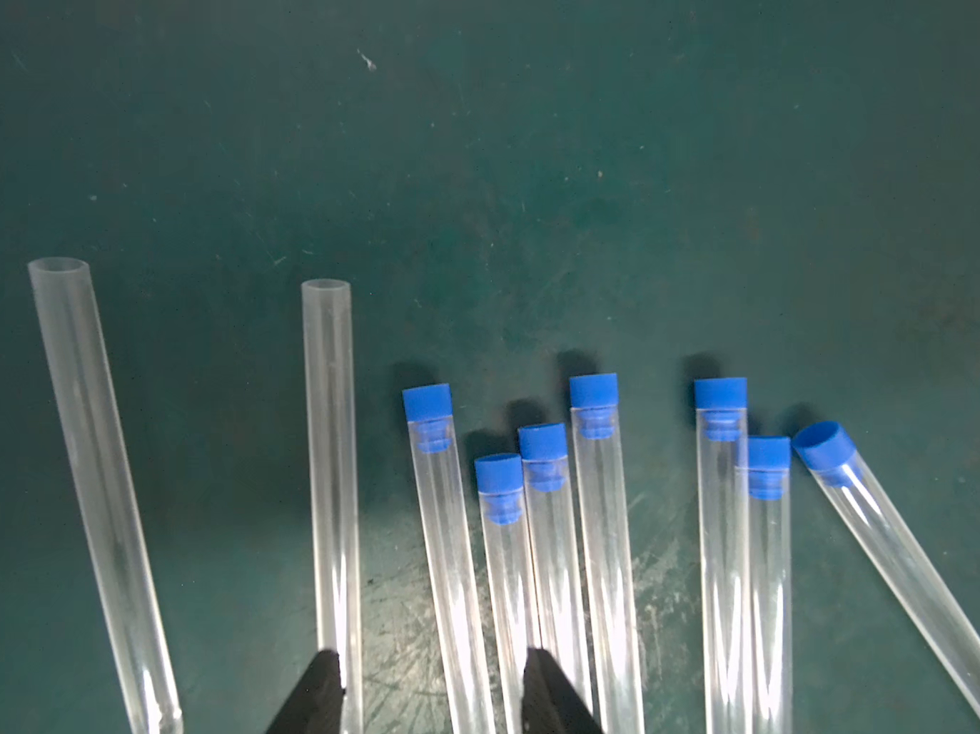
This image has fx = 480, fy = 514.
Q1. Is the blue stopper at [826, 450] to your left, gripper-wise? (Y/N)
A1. N

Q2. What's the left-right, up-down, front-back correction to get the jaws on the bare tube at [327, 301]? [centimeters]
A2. left by 3 centimeters, then up by 5 centimeters, then forward by 9 centimeters

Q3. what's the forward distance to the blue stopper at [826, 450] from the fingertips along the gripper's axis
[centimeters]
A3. ~8 centimeters

